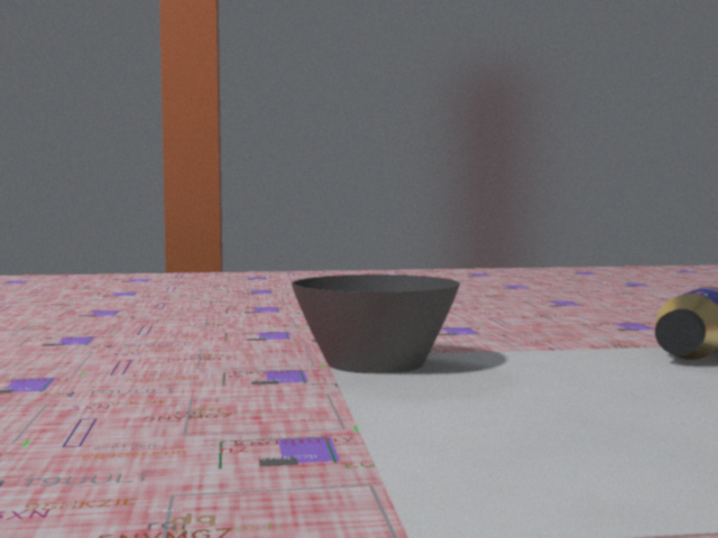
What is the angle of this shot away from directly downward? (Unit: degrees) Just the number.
85
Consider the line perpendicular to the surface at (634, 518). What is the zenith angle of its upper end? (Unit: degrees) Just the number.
0
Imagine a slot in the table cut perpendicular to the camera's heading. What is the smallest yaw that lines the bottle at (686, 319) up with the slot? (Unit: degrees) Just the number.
56
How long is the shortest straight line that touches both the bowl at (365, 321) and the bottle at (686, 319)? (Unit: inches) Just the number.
5
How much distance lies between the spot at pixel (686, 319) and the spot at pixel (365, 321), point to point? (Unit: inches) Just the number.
8
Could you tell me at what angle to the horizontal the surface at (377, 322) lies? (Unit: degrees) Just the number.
67
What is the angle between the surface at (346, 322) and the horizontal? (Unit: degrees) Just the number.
66
